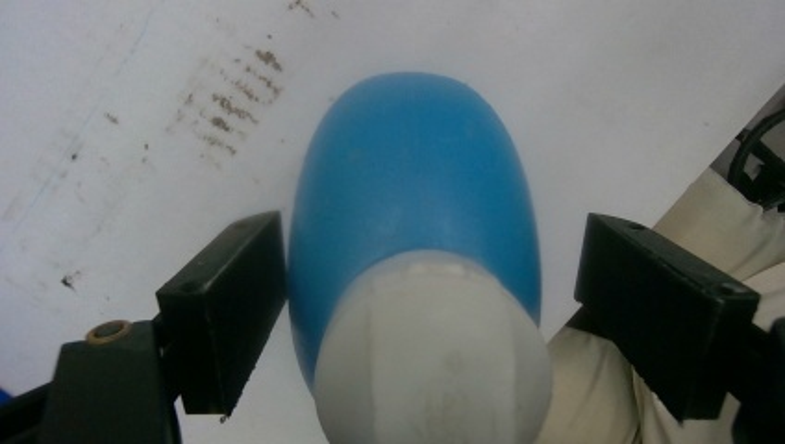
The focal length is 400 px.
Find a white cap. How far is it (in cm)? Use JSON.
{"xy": [432, 376], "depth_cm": 4.6}
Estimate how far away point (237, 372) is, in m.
0.079
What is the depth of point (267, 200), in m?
0.235
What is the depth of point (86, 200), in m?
0.232
